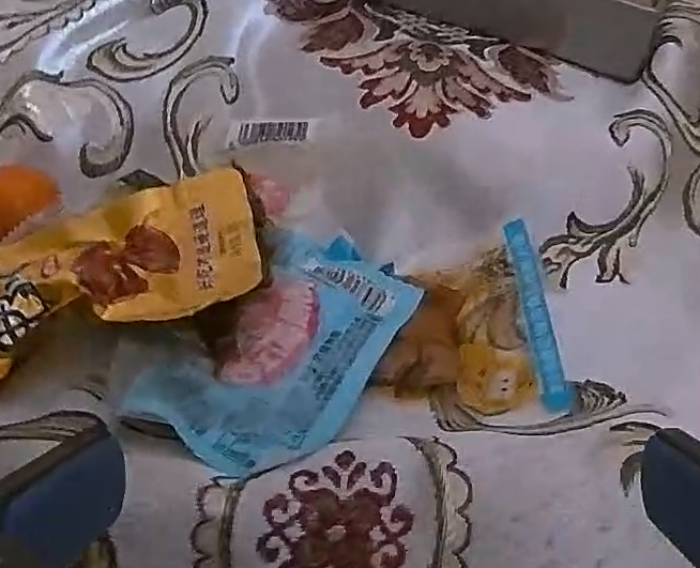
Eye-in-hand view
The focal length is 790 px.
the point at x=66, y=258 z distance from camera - 23.3 cm
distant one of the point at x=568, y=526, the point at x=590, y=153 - the point at x=590, y=153
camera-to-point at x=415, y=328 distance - 25.2 cm
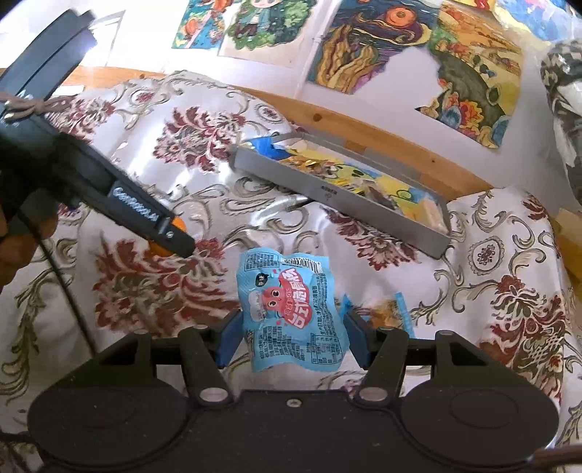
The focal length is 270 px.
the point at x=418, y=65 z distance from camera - 51.2 cm
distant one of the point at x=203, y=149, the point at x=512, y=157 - the point at x=512, y=157
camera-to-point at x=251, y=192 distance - 41.4 cm
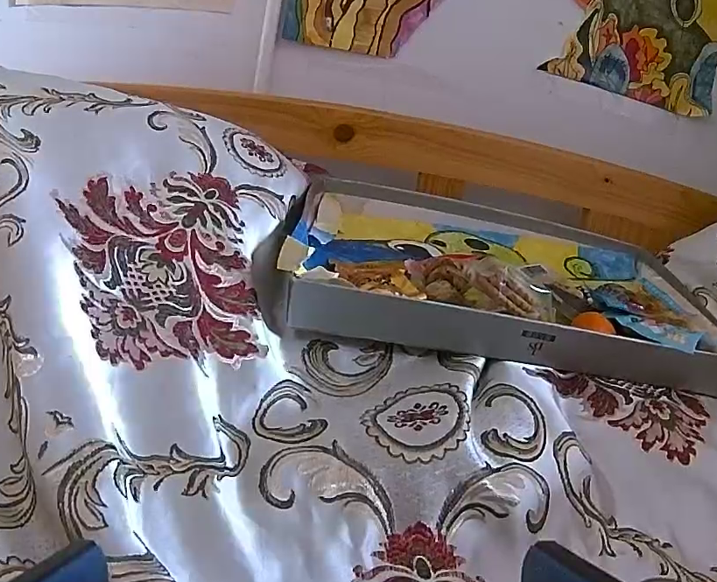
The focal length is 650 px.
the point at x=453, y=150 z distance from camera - 65.8 cm
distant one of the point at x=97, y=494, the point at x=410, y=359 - the point at x=410, y=359
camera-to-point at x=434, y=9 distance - 68.0 cm
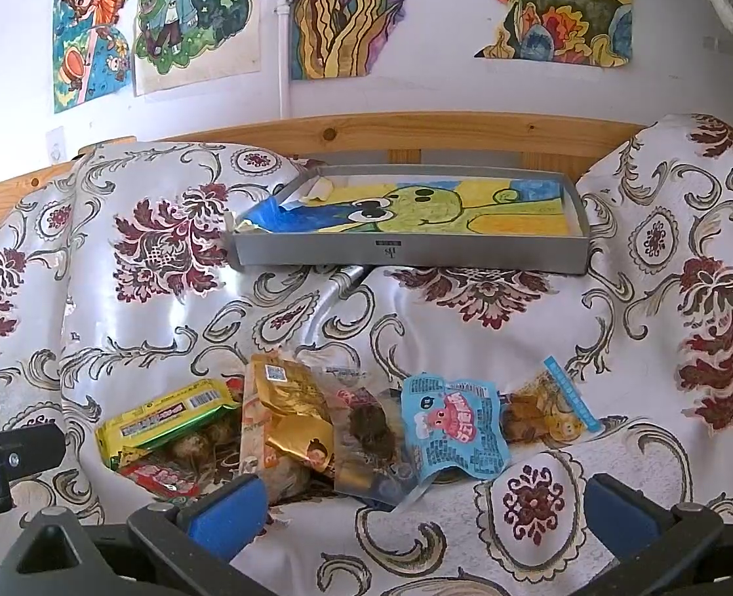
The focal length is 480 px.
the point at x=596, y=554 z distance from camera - 20.1 cm
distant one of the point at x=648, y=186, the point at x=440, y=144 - the point at x=440, y=144
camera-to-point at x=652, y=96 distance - 61.9 cm
